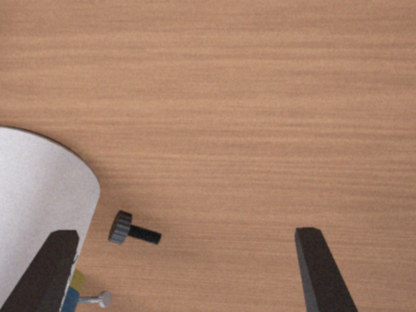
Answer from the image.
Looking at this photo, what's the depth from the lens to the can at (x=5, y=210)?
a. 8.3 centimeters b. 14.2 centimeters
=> b
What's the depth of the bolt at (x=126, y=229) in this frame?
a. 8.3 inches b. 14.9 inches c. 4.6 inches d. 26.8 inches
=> a
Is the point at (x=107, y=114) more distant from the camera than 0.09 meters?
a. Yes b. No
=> a
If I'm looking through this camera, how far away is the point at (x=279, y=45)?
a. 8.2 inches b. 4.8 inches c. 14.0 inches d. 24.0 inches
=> b
